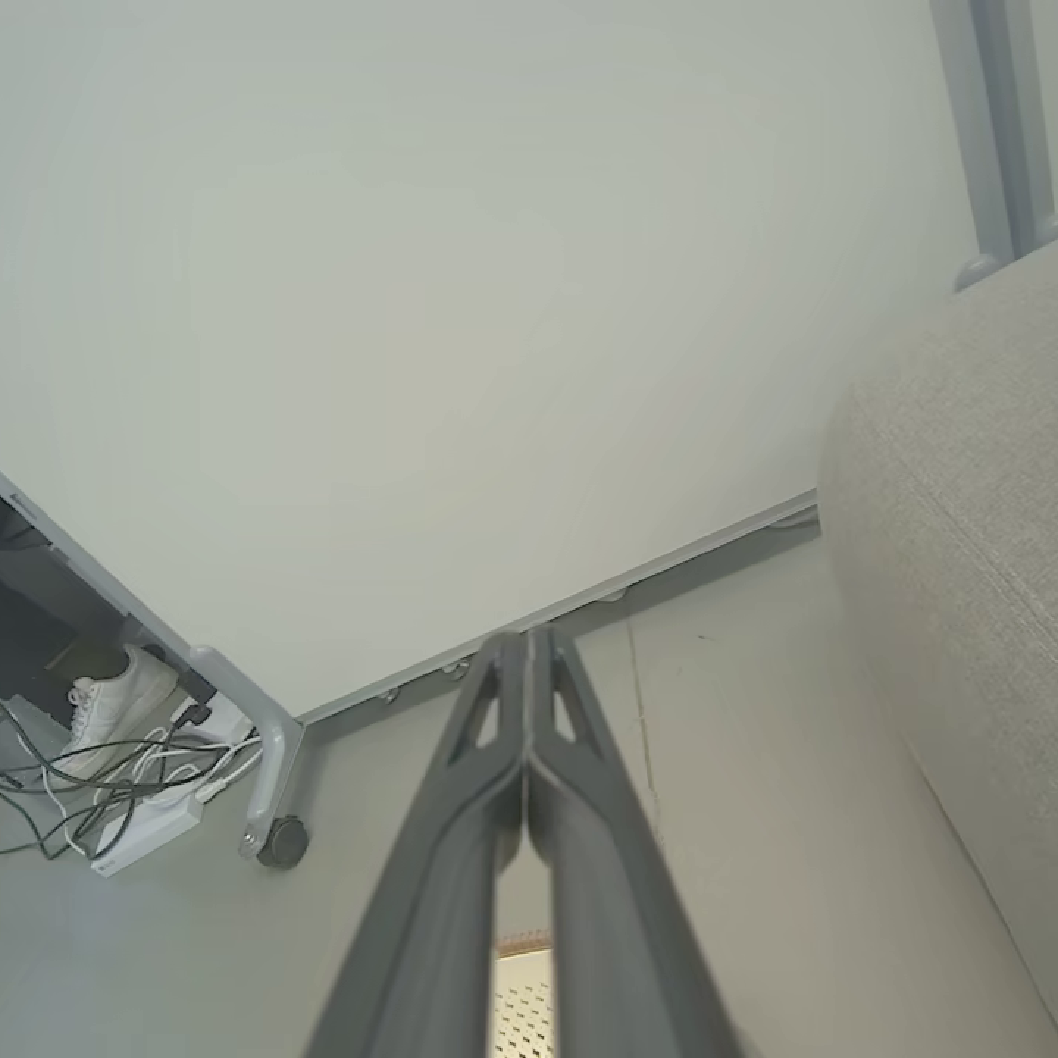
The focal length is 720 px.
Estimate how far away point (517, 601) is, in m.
0.887
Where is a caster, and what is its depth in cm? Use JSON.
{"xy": [287, 847], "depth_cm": 90.4}
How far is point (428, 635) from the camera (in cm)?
91.8
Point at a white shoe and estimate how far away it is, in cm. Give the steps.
Location: (116, 703)
Endpoints: (72, 690), (134, 732)
Size in the image = sqrt((134 - 72)**2 + (732 - 690)**2) = 75 px
True size ~ 14.3 cm
Depth = focal length * true size / size in the image = 720 * 14.3 / 75 = 137.3 cm
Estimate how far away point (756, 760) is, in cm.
68.3
